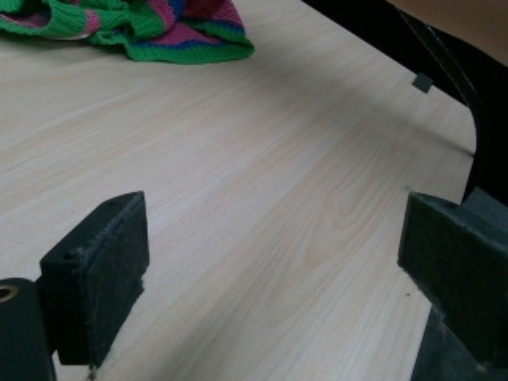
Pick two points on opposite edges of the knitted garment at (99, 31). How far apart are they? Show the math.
Real size ≈ 18.4 cm
Edge pixels: (11, 31), (245, 31)
Size in the image = 245 - 11 = 234 px
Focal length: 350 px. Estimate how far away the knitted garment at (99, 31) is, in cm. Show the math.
Depth = focal length · real size / size in the image = 350 · 18.4 / 234 = 27.5 cm
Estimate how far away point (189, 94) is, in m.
0.249
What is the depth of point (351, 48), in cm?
41.0
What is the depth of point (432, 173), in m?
0.289
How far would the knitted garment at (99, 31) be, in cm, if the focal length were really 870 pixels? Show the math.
Depth = focal length · real size / size in the image = 870 · 18.4 / 234 = 68.4 cm
